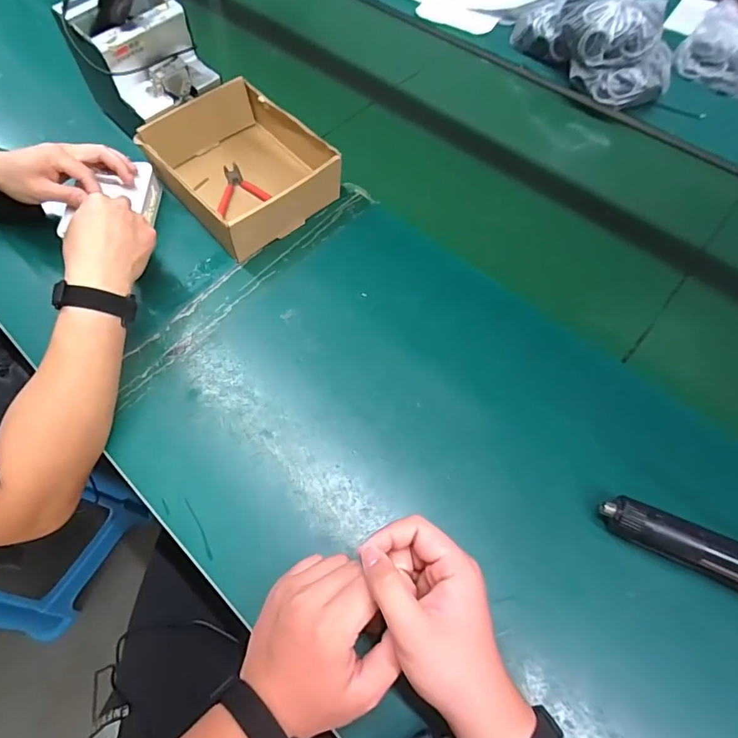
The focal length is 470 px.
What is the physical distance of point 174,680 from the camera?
19.24 inches

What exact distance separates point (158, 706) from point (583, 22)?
1.037m

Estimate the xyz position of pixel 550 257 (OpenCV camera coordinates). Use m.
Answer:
(0.226, -0.146, 0.632)

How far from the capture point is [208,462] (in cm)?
46.5

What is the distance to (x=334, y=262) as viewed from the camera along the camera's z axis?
575 millimetres

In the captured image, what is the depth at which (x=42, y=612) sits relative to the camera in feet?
2.906

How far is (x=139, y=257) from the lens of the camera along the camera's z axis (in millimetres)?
468

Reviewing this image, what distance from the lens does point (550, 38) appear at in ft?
2.542

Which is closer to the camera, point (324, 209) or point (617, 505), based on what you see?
point (617, 505)

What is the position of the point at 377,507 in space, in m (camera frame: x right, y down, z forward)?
(0.004, 0.129, 0.464)

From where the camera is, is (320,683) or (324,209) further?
(324,209)

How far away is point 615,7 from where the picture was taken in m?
0.715

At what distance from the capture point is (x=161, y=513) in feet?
1.457

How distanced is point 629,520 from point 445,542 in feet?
0.588

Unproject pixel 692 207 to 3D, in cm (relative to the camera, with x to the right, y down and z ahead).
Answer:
(47.7, -24.7, 76.0)

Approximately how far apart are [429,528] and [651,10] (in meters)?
0.810

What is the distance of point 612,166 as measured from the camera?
838 mm

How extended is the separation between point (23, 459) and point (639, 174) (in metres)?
0.936

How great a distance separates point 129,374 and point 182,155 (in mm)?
325

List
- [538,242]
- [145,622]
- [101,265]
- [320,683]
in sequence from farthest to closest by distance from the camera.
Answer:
[538,242], [145,622], [101,265], [320,683]

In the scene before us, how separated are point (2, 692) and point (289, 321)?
998 millimetres

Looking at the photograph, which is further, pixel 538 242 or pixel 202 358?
pixel 538 242

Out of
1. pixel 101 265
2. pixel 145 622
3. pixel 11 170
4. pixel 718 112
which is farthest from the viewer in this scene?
pixel 718 112
